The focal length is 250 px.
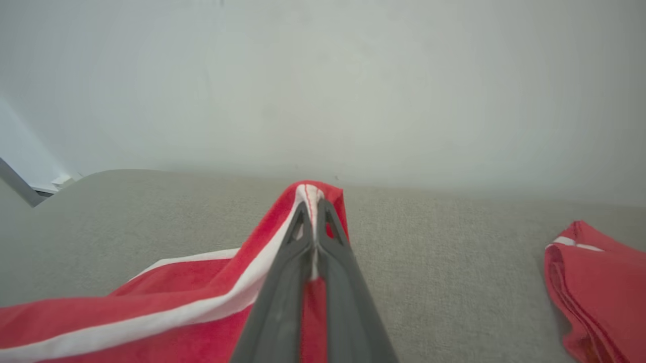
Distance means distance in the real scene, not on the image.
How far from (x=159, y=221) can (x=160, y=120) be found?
1.164 feet

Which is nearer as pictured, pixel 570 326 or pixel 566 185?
pixel 570 326

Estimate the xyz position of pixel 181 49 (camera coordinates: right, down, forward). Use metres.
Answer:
(-0.259, -0.282, 0.455)

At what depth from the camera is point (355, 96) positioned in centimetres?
40.8

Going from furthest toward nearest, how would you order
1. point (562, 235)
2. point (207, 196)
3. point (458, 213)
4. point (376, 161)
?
point (376, 161), point (207, 196), point (458, 213), point (562, 235)

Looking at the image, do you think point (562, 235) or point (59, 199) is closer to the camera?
point (562, 235)

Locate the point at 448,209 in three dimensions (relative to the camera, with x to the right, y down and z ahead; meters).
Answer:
(0.146, 0.011, 0.283)

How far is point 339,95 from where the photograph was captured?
41.5cm

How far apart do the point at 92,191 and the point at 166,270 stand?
0.367 meters

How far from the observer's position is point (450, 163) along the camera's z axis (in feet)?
1.392

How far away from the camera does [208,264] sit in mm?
260

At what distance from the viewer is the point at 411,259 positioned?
0.767 feet

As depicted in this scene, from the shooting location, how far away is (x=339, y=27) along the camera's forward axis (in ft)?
1.172

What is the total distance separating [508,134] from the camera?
368 millimetres

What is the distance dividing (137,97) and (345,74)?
490 mm

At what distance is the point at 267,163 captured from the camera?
1.817 feet

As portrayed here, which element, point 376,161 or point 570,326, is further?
point 376,161

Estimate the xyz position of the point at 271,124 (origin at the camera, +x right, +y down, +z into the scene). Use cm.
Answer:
(-9.8, -15.0, 49.1)

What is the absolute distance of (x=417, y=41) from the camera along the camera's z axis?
0.337m

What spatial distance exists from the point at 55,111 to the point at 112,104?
0.277m

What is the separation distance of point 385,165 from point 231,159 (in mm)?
350

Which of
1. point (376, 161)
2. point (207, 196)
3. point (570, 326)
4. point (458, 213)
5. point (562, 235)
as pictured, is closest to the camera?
point (570, 326)

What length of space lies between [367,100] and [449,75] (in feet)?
0.403
